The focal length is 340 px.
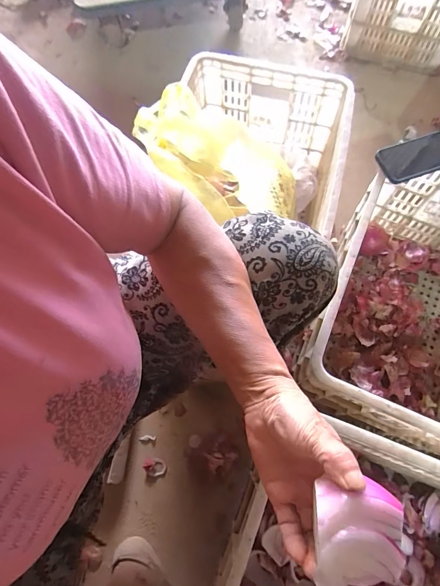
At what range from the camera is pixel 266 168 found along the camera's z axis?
74.4cm

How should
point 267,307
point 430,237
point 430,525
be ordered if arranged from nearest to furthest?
point 267,307 → point 430,525 → point 430,237

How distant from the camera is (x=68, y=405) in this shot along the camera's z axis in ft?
0.80

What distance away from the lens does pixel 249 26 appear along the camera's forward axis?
3.982ft

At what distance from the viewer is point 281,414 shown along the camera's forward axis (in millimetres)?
273

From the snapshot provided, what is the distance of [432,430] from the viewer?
47.2 centimetres

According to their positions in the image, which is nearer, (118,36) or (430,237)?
(430,237)

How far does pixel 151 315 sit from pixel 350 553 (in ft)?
1.04

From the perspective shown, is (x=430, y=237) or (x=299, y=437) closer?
(x=299, y=437)

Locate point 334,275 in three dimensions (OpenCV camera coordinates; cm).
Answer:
(13.1, -1.8, 37.9)

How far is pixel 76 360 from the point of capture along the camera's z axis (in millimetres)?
239

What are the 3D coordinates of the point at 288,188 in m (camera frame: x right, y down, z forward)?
(0.151, -0.222, 0.739)

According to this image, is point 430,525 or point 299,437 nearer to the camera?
point 299,437

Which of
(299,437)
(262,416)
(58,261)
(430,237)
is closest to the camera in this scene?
(58,261)

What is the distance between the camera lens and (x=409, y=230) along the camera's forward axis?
84.8 cm

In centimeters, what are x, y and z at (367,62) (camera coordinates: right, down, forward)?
(49.4, -75.8, 114.3)

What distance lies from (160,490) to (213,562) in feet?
0.55

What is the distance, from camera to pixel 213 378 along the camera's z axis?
27.12 inches

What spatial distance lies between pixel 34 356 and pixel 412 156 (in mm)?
689

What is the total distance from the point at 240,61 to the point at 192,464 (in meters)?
0.87

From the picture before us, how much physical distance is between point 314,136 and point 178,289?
0.69 metres

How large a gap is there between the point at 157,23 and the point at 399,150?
105.5 cm

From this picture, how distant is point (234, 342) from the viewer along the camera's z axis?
1.042 feet
